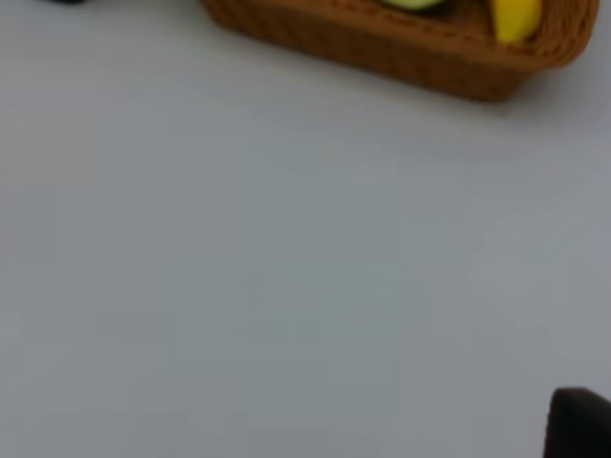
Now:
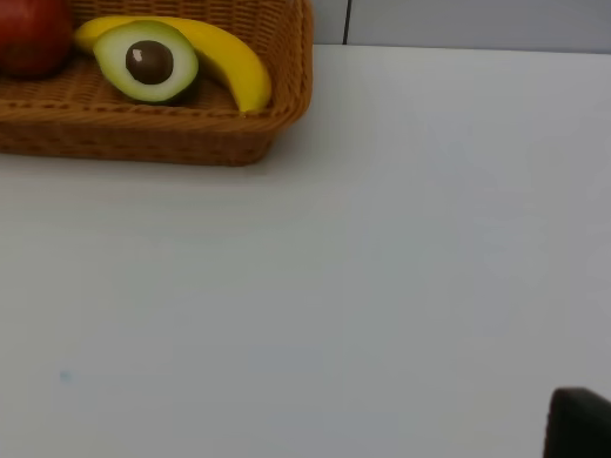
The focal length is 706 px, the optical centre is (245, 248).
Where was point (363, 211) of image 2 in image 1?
[609, 186]
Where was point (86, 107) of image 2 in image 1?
[335, 1]
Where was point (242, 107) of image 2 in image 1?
[501, 34]
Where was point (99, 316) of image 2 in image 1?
[292, 224]
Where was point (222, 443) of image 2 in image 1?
[386, 390]
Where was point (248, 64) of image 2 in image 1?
out of view
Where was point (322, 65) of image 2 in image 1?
[606, 2]
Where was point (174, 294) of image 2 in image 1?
[373, 222]
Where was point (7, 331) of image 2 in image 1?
[203, 215]
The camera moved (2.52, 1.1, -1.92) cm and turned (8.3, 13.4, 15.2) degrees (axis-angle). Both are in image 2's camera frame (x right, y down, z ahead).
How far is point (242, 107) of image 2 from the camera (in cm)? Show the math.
Match in image 1: (501, 34)
Lens distortion: small
With the camera's turn undone = (501, 34) rotated by (-8.3, -13.4, -15.2) degrees = (276, 115)
Shift in x = 276 - 242 = 34 px
Pixels from centre = 276 - 245 = 31 px
Depth = (focal length * move right - pixels from centre * move ahead) / shift = (706 * 2.52 - 31 * (-1.92)) / 34 = (1779.12 - (-59.52)) / 34 = 1838.64 / 34 = 54.1 cm
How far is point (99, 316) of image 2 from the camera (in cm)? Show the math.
Match in image 1: (292, 224)
Lens distortion: small
With the camera's turn undone = (292, 224) rotated by (-8.3, -13.4, -15.2) degrees = (133, 337)
Shift in x = 133 - 99 = 34 px
Pixels from centre = 133 - 245 = -112 px
Depth = (focal length * move right - pixels from centre * move ahead) / shift = (706 * 2.52 - (-112) * (-1.92)) / 34 = (1779.12 - 215.04) / 34 = 1564.08 / 34 = 46.0 cm
